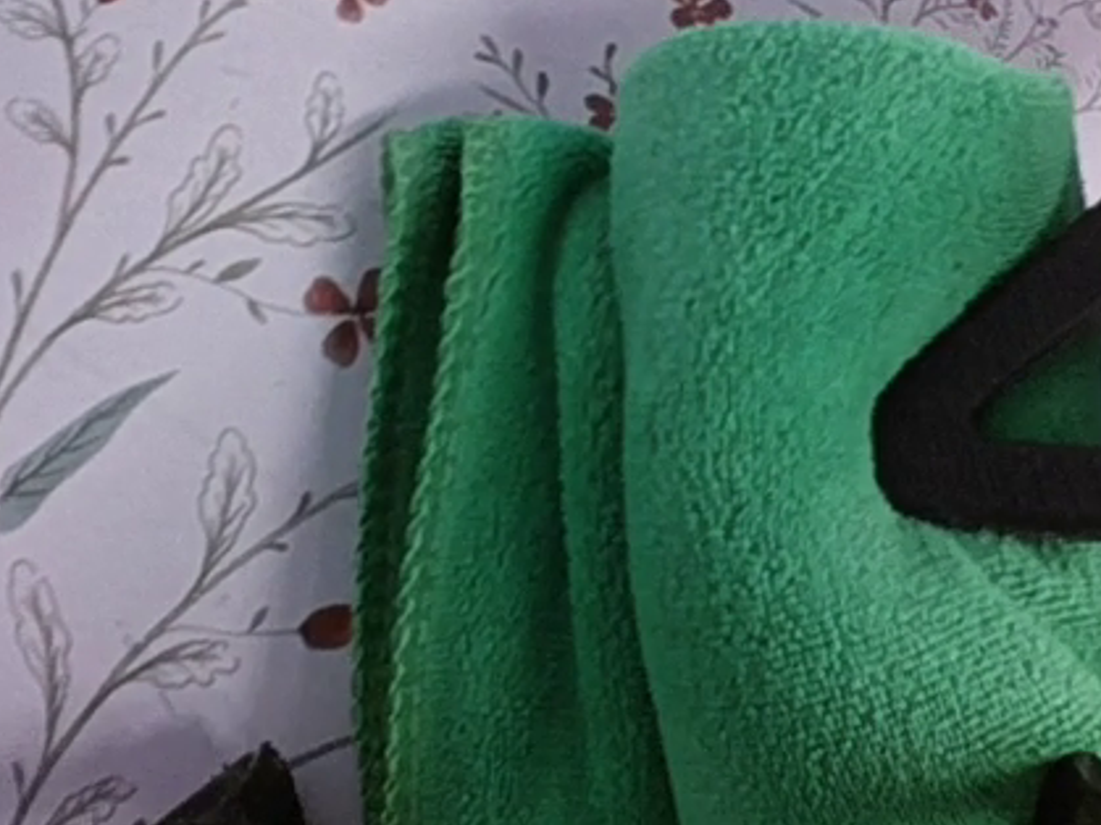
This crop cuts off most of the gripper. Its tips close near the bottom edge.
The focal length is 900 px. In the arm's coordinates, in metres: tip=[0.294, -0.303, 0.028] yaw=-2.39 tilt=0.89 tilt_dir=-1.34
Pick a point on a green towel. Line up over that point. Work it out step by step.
Green towel: pixel (710, 726)
Where the gripper would land: (669, 814)
Gap right in the image ~ -0.001 m
Gap up in the image ~ 0.012 m
Image right, in the arm's axes = (cos(yaw), sin(yaw)) = (cos(-2.39), sin(-2.39)) = (-0.731, -0.683)
Image up, in the arm's axes = (-sin(yaw), cos(yaw)) = (0.683, -0.731)
Move = gap right * image right + gap up * image up = -0.001 * (-0.731, -0.683) + 0.012 * (0.683, -0.731) = (0.009, -0.008) m
Goal = tip + move = (0.294, -0.303) + (0.009, -0.008) = (0.303, -0.311) m
Length of the move = sqrt(0.009**2 + (-0.008)**2) = 0.012 m
Lined up already (within 0.02 m)? 0.012 < 0.02, so yes
